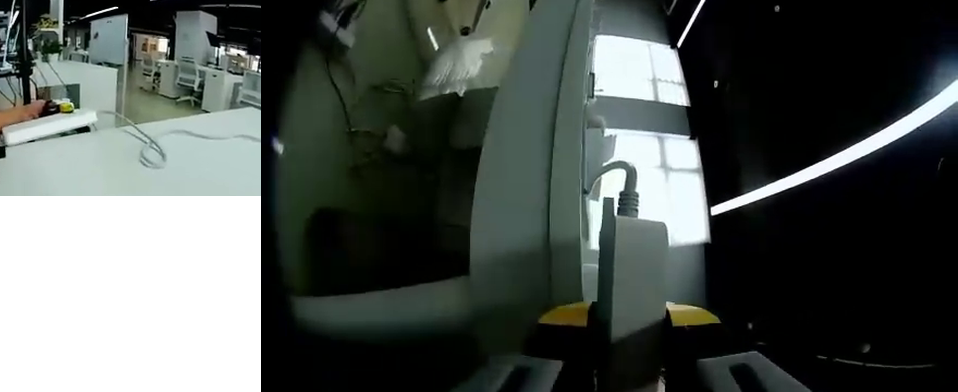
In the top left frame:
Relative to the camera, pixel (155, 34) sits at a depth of 5.95m.
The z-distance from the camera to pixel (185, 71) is 4.01m.
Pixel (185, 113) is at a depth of 3.51m.
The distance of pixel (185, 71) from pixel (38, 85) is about 3.00m.
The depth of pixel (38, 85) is 1.71m.
